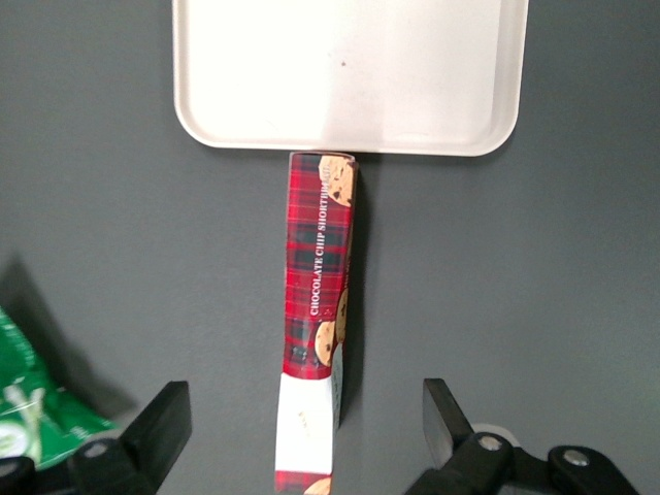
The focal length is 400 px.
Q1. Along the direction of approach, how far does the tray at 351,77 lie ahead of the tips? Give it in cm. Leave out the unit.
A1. 17.8

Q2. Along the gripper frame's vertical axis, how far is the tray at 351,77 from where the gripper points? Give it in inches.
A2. 6.4 up

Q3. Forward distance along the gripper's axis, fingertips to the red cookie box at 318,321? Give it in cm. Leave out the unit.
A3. 8.9

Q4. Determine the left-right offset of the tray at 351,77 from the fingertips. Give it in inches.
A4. 1.1 right

